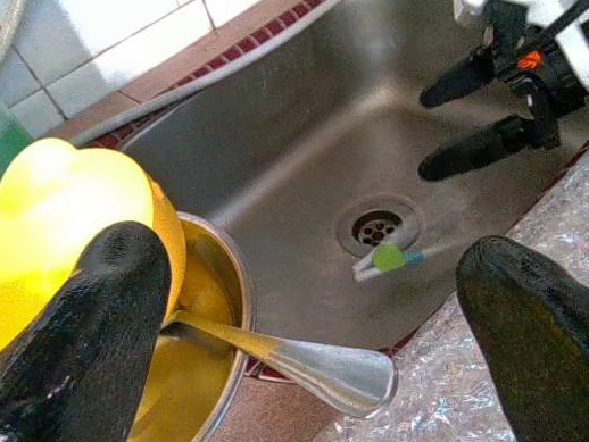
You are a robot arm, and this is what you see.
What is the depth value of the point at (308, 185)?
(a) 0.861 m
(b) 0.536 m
b
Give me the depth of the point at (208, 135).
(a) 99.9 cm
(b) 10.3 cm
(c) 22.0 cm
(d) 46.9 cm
d
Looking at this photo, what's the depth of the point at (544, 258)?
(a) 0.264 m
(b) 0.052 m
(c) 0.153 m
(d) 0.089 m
d
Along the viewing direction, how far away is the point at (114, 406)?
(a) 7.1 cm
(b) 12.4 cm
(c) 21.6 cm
a
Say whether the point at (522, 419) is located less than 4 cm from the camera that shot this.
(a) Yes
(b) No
b
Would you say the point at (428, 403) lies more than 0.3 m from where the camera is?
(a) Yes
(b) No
b
